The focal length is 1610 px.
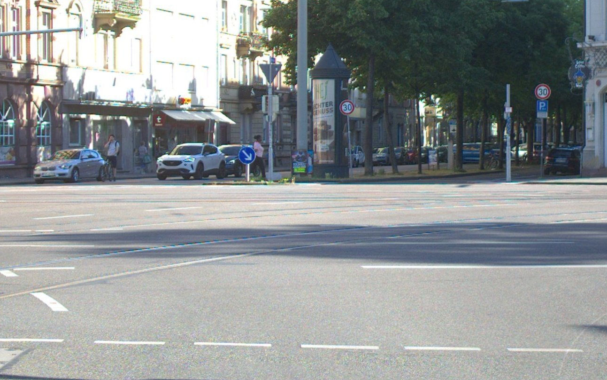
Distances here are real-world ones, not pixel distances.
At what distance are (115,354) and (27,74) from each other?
62380mm

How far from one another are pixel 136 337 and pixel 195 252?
7605 millimetres

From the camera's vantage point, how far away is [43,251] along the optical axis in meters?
18.7

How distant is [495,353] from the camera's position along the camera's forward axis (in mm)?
10810

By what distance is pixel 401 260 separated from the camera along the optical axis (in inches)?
703

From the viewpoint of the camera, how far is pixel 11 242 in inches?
793

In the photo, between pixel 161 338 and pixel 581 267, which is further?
pixel 581 267

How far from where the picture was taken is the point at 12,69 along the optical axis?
69.6m

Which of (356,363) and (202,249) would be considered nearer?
(356,363)

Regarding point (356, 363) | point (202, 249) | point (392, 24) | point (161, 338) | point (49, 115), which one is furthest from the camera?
point (49, 115)

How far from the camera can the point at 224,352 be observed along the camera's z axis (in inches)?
415

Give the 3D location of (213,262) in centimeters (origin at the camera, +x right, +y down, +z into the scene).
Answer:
(-97, 78, 1743)

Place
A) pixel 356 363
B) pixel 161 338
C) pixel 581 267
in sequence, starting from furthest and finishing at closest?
pixel 581 267
pixel 161 338
pixel 356 363

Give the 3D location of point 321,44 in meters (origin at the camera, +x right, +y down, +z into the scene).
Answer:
(0.80, -6.24, 69.68)

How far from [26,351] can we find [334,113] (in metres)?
54.9

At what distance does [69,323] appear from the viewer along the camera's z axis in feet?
39.2

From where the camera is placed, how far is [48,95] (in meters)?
73.6

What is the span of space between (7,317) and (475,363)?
153 inches

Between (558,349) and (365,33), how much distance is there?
57.1 m

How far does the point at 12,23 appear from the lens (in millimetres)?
70806

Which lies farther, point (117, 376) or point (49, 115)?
point (49, 115)

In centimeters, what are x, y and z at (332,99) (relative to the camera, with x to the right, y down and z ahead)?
(117, -363, 6520)

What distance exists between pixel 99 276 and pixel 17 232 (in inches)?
291
